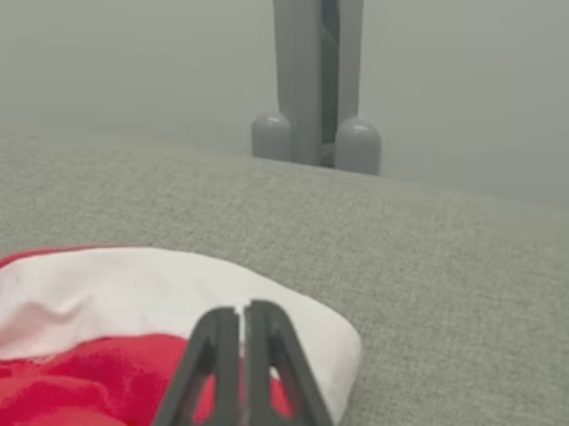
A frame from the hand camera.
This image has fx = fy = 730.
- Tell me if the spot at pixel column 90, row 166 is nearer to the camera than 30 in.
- Yes
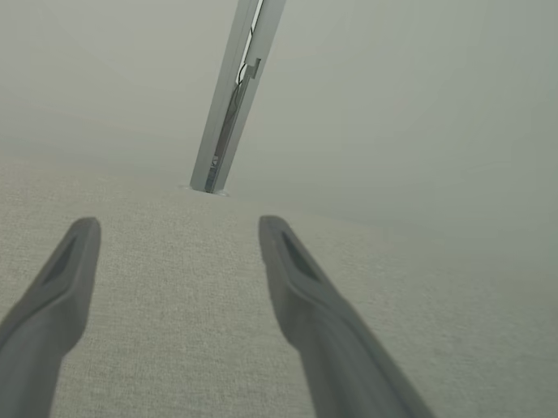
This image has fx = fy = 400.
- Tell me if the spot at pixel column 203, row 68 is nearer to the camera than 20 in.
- No
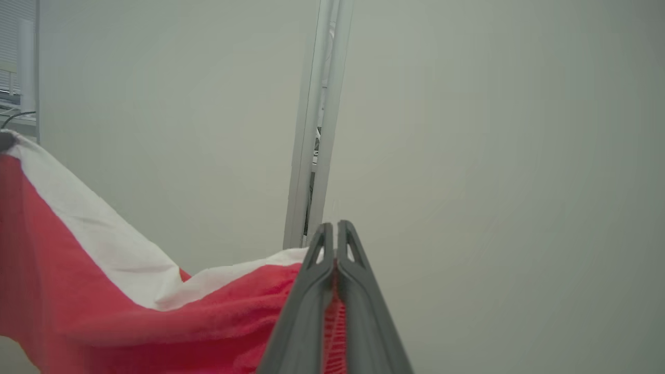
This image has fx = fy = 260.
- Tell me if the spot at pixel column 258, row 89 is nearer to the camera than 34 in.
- Yes
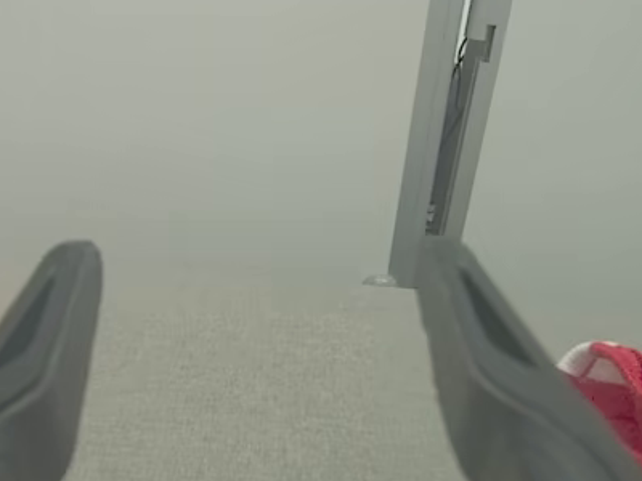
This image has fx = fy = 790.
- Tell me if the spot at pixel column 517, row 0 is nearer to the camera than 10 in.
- No
